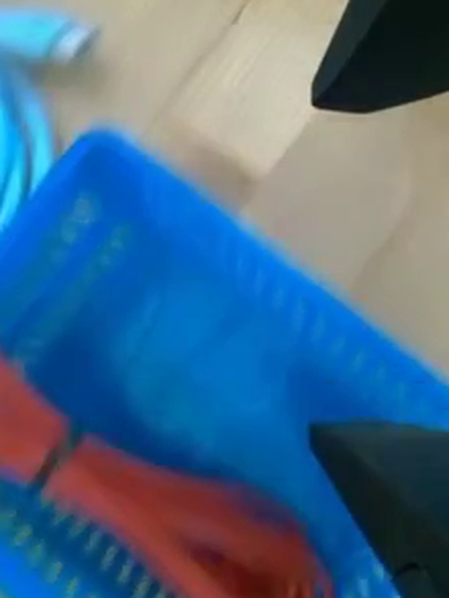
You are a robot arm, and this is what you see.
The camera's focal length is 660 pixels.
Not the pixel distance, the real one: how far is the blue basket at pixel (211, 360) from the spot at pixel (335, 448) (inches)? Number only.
5

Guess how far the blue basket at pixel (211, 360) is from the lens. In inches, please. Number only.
9

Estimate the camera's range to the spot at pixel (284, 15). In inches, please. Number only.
10

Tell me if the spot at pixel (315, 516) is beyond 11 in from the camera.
Nope

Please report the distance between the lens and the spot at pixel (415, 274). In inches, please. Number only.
9

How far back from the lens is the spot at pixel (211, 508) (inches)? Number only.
8

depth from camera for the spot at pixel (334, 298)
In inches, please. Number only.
7

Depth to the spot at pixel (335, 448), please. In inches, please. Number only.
4

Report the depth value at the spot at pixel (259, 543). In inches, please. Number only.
8

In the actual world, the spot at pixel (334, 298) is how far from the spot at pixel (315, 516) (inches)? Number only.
3

